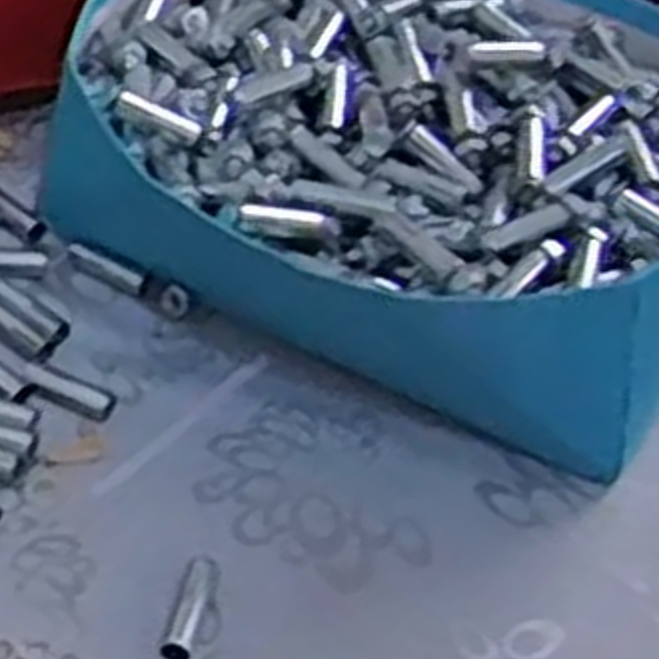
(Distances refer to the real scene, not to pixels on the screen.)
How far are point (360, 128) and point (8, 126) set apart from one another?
0.657 feet

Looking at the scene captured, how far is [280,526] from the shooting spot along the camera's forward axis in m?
0.580

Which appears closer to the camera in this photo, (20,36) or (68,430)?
(68,430)

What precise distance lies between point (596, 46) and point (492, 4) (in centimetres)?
6.6

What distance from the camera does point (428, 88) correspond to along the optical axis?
25.91 inches

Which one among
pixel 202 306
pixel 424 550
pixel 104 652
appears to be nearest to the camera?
pixel 104 652

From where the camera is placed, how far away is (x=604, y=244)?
605 millimetres

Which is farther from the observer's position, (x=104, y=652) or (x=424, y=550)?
(x=424, y=550)

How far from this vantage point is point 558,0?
0.743 metres

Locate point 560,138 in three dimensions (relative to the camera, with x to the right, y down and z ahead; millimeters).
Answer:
(97, -80, 642)

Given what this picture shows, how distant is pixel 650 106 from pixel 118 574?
320 millimetres

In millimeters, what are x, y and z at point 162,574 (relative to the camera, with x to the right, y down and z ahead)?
(-60, 88, 552)

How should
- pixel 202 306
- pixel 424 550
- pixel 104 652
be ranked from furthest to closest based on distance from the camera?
1. pixel 202 306
2. pixel 424 550
3. pixel 104 652

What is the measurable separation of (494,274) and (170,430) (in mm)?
141

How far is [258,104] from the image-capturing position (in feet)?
2.096

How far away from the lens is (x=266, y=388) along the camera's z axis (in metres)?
0.630

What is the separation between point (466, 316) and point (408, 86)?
14.4 cm

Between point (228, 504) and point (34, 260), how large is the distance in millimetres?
159

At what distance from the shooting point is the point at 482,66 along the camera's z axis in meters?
0.669

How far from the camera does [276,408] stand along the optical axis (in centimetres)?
62.3

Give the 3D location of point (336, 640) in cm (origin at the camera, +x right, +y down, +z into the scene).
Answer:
(0.2, 10.9, 54.3)

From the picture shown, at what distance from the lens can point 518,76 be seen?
2.189 ft

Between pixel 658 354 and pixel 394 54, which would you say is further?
pixel 394 54
